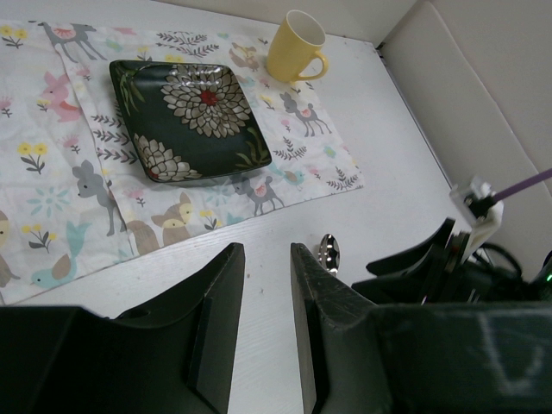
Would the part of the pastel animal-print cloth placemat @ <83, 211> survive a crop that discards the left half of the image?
no
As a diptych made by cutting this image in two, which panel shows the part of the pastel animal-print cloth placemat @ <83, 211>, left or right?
left
